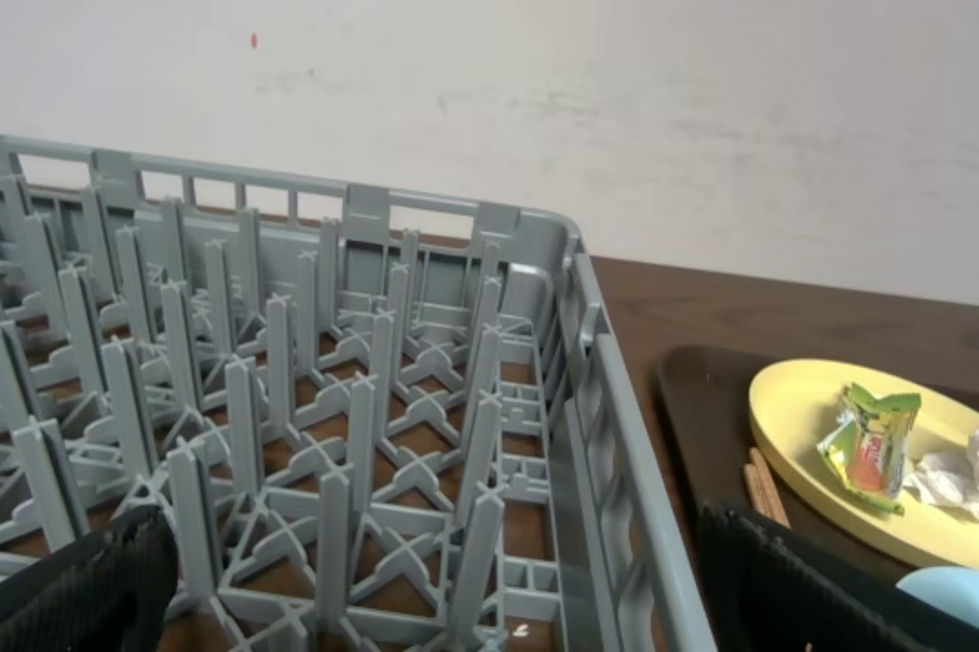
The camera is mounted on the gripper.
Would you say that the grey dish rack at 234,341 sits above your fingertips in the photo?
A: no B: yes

B

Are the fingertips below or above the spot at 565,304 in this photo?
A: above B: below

B

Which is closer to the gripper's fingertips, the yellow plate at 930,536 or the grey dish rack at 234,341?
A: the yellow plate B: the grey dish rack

B

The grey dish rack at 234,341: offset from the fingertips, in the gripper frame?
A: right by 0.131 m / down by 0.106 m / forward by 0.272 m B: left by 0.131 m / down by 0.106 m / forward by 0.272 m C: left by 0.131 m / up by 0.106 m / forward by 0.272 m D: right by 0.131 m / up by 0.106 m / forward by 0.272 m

B

